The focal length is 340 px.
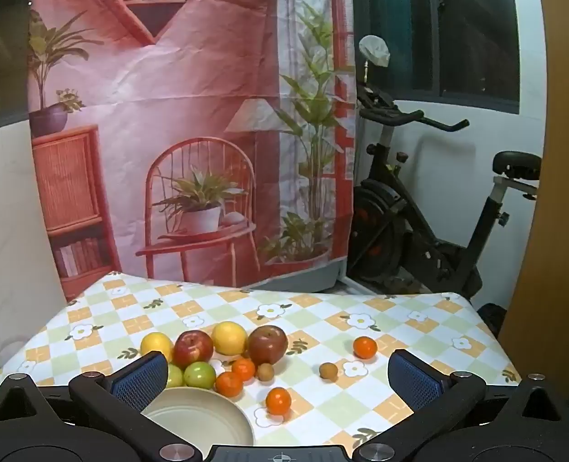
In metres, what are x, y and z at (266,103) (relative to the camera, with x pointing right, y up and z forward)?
(-0.063, 0.469, 1.185)

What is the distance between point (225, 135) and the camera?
112.8 cm

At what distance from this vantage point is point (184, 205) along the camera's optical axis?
111.5 cm

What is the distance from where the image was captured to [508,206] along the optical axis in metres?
1.26

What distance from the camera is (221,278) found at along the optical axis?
127.4cm

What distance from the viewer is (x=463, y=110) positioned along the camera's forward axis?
1.35 metres

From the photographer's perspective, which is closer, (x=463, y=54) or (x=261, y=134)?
(x=261, y=134)

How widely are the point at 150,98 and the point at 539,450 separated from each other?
43.92 inches

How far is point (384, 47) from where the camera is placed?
168.4cm

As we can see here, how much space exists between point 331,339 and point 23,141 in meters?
1.23

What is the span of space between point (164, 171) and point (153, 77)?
0.31 m

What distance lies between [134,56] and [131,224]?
0.55m

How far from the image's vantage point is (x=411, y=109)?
1592mm

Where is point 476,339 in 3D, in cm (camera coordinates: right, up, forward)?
(36.6, -19.5, 54.5)

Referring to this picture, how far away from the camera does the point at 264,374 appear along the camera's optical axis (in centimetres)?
46.8

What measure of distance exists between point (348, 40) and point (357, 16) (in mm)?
719

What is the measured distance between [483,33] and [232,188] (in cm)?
139.5

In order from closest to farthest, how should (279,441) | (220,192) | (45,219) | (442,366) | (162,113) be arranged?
(279,441), (442,366), (45,219), (162,113), (220,192)

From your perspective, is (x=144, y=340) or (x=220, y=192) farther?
(x=220, y=192)

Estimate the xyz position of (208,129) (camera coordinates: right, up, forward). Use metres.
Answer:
(-0.251, 0.343, 1.088)

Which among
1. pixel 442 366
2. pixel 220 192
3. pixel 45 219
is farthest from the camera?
pixel 220 192

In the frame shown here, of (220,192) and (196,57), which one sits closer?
(196,57)

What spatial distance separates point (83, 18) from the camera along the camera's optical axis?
0.74 metres
